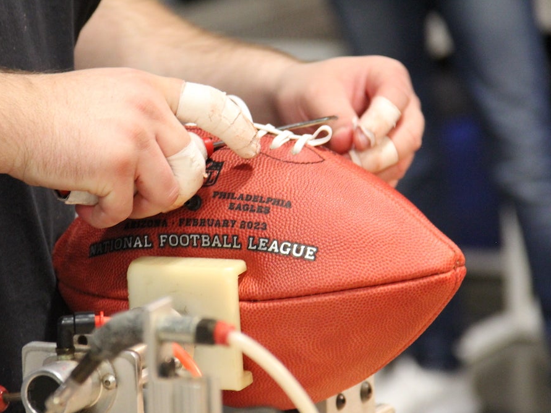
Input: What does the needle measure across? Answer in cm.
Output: about 0.4 cm
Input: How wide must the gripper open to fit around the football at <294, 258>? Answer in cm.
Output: about 16.9 cm
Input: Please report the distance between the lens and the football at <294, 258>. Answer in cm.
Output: about 85.3 cm
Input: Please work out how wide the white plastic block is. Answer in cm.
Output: about 7.7 cm
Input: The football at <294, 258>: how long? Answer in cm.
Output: about 25.6 cm
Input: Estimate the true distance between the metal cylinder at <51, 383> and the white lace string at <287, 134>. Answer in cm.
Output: about 24.7 cm
